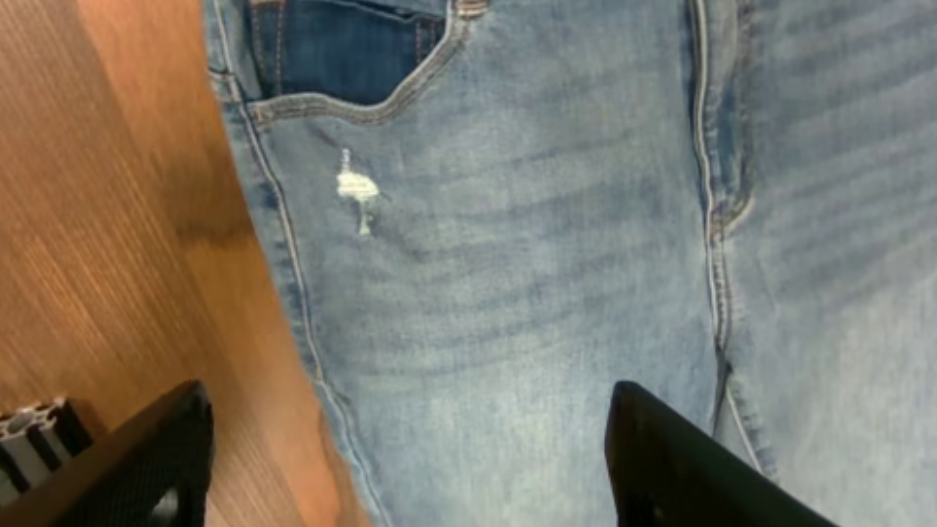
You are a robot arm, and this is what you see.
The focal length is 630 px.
After a 31 cm push forward along its pointing axis, is the end effector still shy of the jeans at column 572, row 228? Yes or no?
No.
How far do I need to slide sideways to line up with the jeans at column 572, row 228?
7.7 cm to the right to line up with the jeans at column 572, row 228.
